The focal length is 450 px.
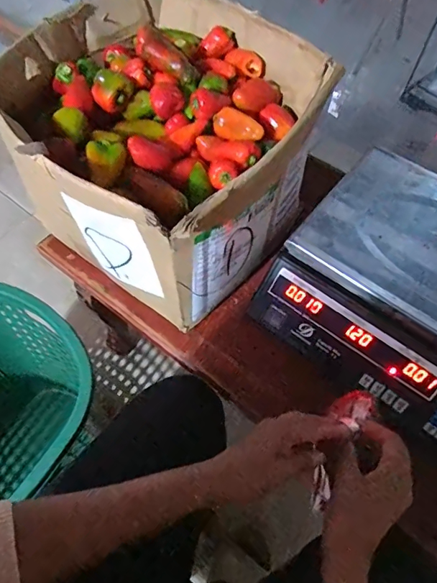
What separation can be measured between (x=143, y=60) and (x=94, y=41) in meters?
0.125

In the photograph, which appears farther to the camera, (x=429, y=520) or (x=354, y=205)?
(x=354, y=205)

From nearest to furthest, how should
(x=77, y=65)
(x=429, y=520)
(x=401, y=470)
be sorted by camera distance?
(x=401, y=470)
(x=429, y=520)
(x=77, y=65)

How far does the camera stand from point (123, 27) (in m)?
0.661

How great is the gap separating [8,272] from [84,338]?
13.08 inches

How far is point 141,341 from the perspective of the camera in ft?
3.539

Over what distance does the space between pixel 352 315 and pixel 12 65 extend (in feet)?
1.735

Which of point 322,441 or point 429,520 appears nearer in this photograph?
point 322,441

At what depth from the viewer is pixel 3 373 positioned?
2.881 ft

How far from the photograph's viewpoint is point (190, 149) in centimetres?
57.6

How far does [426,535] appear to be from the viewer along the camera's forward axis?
0.532m

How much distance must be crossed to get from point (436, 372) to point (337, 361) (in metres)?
0.116

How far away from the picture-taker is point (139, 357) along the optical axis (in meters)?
1.074

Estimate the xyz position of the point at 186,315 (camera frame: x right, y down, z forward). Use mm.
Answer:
(-44, 33, 616)

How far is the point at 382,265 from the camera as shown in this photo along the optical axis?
574 mm

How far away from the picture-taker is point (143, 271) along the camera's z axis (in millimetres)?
546

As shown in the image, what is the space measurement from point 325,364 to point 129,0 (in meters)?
0.599

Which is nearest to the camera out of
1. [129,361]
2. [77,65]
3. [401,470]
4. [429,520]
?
[401,470]

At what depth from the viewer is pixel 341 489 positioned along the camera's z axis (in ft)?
1.458

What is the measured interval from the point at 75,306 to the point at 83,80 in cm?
66.9

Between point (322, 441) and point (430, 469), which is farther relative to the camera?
point (430, 469)

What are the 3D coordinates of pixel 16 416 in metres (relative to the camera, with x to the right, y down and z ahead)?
(-0.430, 0.266, 0.953)

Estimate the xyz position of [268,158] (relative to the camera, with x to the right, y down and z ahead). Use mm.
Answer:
(52, -137, 457)
